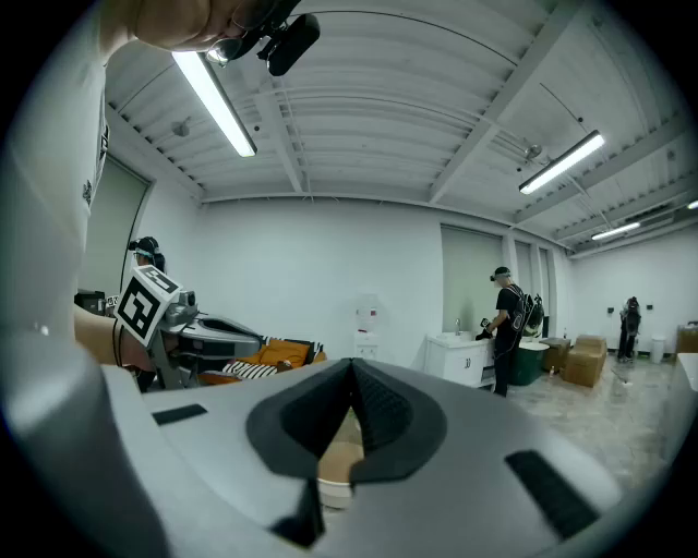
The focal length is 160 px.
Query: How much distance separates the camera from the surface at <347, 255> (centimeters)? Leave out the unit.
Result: 235.6
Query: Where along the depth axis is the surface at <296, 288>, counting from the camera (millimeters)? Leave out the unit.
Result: 2283
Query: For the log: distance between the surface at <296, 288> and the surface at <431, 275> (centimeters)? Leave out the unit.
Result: 200.8
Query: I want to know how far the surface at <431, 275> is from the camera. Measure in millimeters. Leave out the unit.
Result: 2347
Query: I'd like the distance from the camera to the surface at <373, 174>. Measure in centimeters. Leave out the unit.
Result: 211.8
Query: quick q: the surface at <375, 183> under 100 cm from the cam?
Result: no
